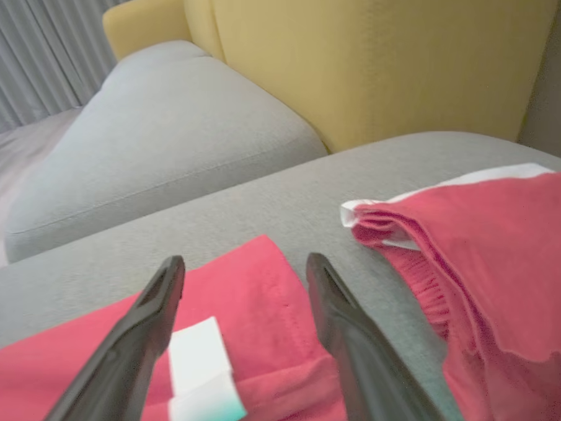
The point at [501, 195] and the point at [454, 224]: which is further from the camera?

The point at [501, 195]

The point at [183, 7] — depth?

219.0 centimeters

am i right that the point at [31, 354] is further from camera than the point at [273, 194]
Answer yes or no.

No

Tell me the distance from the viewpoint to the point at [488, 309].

11.1 centimeters

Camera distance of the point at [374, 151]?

35.6 centimeters

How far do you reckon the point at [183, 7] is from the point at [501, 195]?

258.9 centimeters

